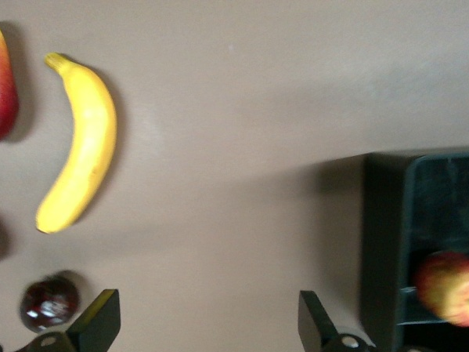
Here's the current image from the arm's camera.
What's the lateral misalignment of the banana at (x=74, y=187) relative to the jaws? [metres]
Maybe 0.147m to the left.
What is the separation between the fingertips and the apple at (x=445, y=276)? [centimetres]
It measures 28.0cm.
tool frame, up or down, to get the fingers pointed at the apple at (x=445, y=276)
The gripper should go down.
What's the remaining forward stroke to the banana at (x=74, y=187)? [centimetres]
The banana at (x=74, y=187): 15.0cm.
